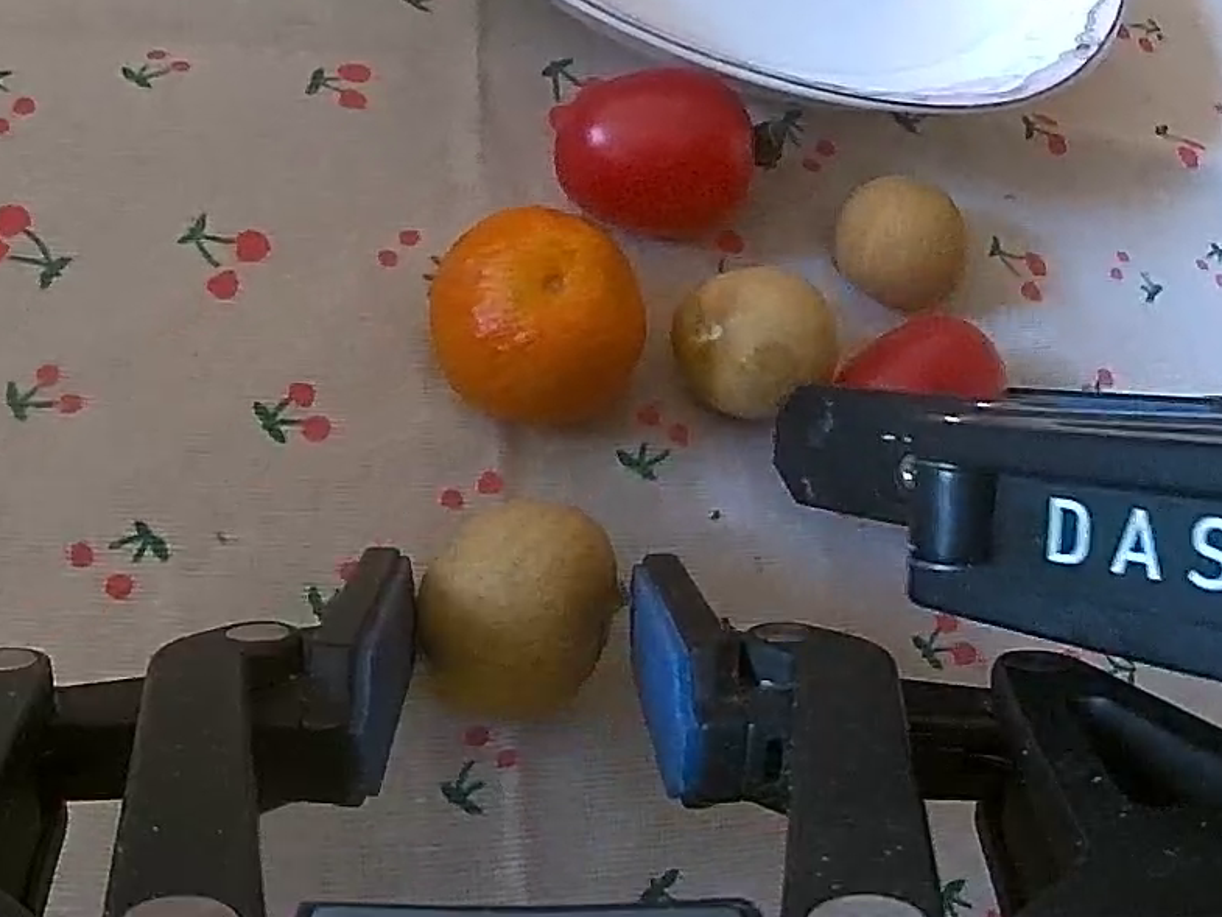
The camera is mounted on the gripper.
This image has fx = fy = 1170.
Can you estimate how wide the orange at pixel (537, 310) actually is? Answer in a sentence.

The orange at pixel (537, 310) is approximately 3 cm in width.

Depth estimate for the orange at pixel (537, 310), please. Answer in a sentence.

The orange at pixel (537, 310) appears at a camera distance of 17 cm.

